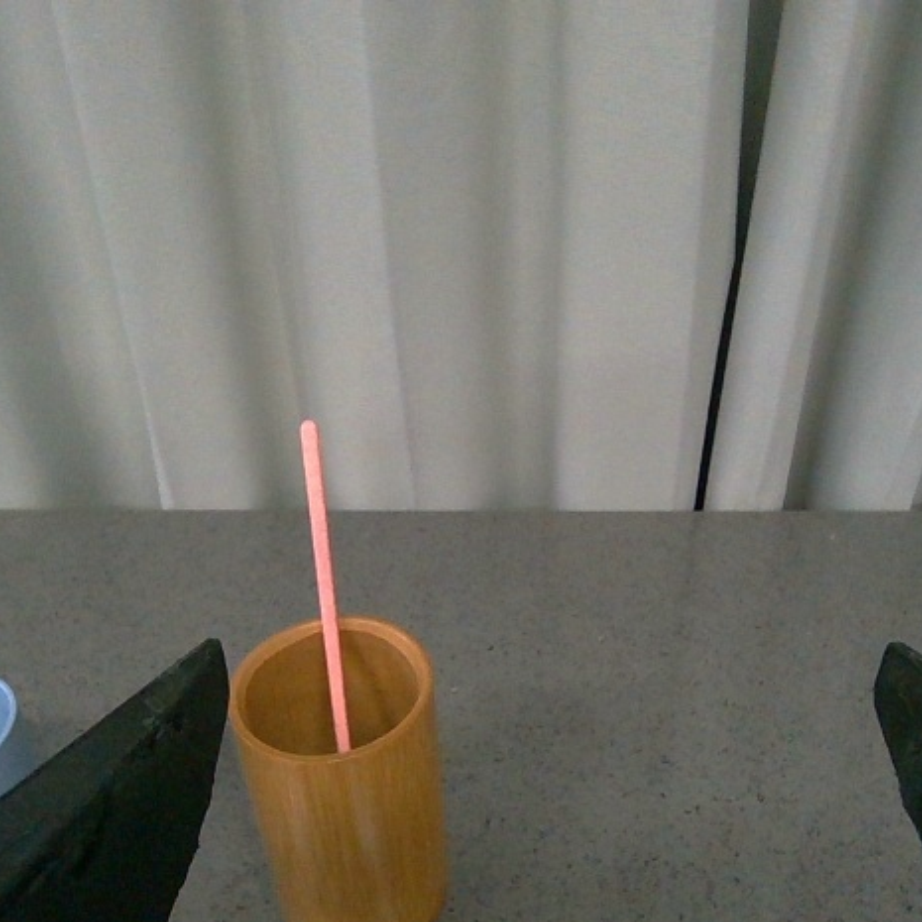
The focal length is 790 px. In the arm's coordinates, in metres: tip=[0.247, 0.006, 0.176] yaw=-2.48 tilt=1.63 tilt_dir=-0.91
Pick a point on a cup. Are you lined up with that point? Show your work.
Cup: pixel (347, 821)
Going straight down, the gripper lands: below the image
Offset right in the image ≈ -0.058 m
Offset up in the image ≈ 0.121 m
Image right, in the arm's axes = (cos(yaw), sin(yaw)) = (cos(-2.48), sin(-2.48)) = (-0.789, -0.614)
Image up, in the arm's axes = (-sin(yaw), cos(yaw)) = (0.614, -0.789)
Move = offset right · image right + offset up · image up = -0.058 · (-0.789, -0.614) + 0.121 · (0.614, -0.789) = (0.120, -0.060) m
Goal = tip + move = (0.247, 0.006) + (0.120, -0.060) = (0.367, -0.054) m
Length of the move = √(0.120² + (-0.060)²) = 0.134 m
Lined up (within 0.02 m)? 0.134 ≥ 0.02, so no
